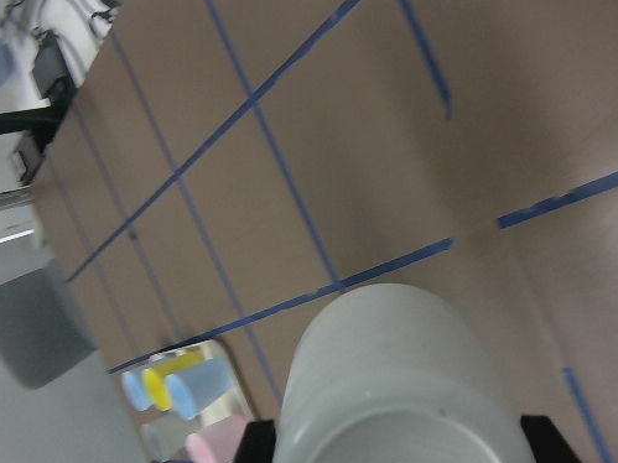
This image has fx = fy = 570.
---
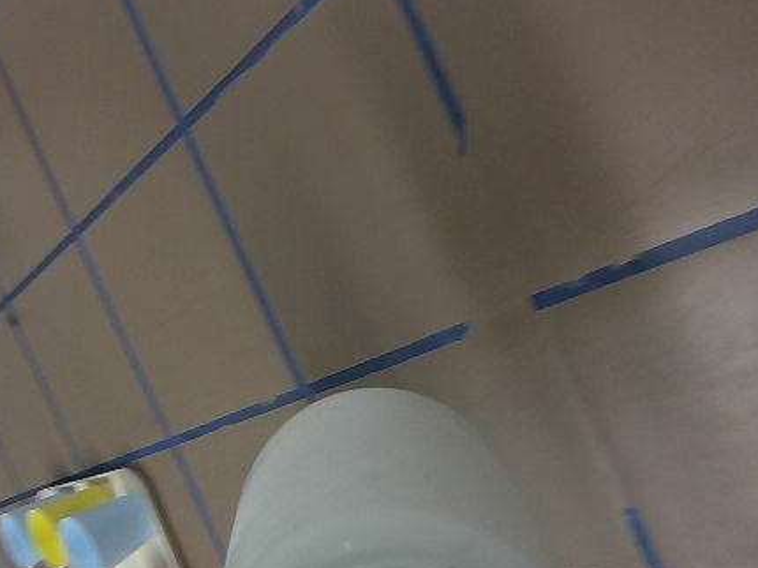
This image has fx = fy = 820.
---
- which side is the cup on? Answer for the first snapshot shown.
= left
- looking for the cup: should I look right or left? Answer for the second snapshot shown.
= left
